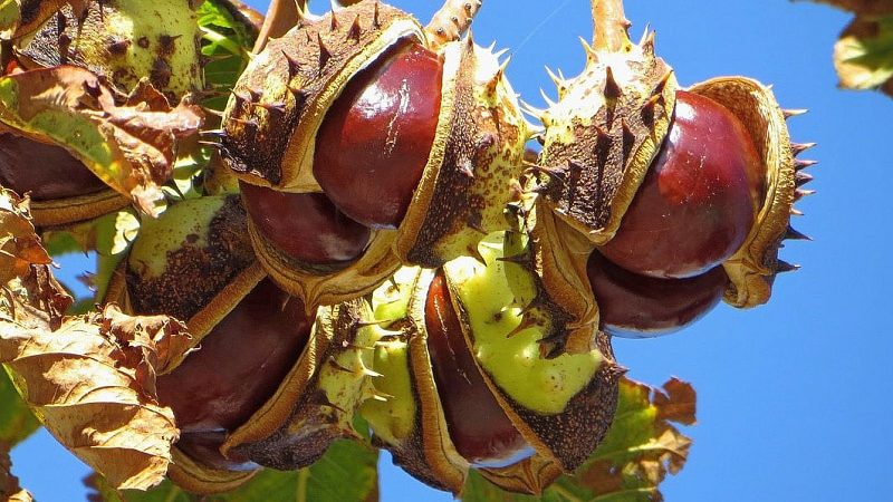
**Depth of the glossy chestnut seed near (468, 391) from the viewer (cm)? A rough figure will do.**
37 centimeters

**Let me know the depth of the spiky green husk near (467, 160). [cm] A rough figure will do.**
31 centimeters

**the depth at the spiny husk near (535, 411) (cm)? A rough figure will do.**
36 centimeters

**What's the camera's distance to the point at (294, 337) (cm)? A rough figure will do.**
35 centimeters

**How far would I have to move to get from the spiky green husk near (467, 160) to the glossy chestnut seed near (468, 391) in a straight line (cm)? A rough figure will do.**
7 centimeters

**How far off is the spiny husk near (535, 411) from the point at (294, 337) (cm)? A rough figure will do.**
5 centimeters

